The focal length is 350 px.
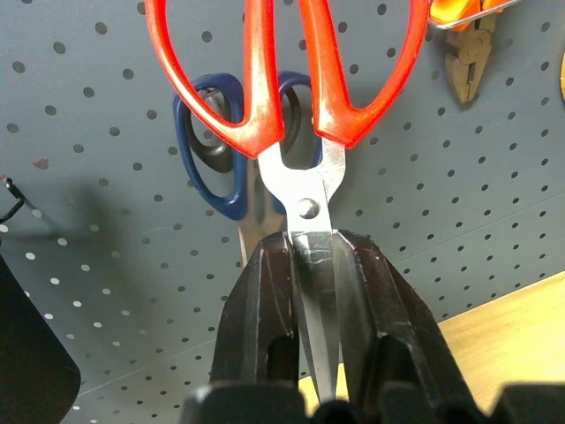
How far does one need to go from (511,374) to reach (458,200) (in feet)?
0.47

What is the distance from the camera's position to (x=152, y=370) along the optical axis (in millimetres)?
306

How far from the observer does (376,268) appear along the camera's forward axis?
3.06 inches

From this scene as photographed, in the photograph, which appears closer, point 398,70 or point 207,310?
point 398,70

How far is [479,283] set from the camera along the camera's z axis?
0.31 metres

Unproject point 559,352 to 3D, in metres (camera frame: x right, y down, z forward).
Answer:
(0.216, 0.108, 0.268)

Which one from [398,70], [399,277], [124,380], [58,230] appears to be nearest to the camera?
[399,277]

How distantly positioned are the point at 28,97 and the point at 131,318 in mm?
170

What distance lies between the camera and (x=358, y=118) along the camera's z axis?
0.318ft

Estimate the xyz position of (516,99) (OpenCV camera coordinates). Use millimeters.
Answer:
(154, -75, 226)

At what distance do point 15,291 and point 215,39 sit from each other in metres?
0.17

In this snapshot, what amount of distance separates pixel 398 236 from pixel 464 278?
0.09 m

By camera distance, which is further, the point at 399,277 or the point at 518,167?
the point at 518,167

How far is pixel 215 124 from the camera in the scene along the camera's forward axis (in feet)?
0.33

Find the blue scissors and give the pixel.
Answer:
(207, 150)

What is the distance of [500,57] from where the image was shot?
21.1 cm

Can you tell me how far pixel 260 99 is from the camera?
9.8cm

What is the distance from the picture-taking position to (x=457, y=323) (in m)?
0.32
